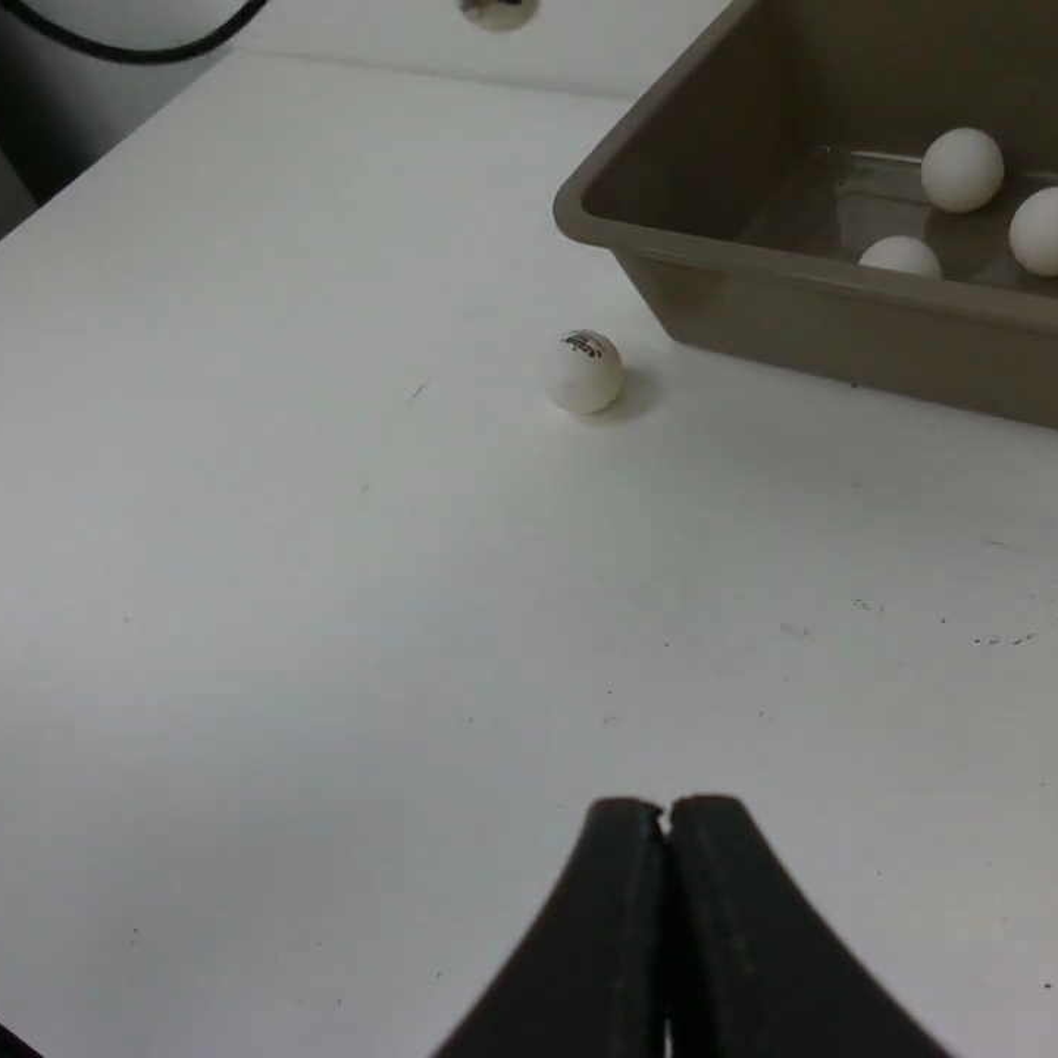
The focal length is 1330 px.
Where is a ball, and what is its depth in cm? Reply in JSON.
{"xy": [961, 171], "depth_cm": 65.6}
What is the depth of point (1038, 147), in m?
0.672
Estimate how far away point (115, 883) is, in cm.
53.7
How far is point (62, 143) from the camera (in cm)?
126.2
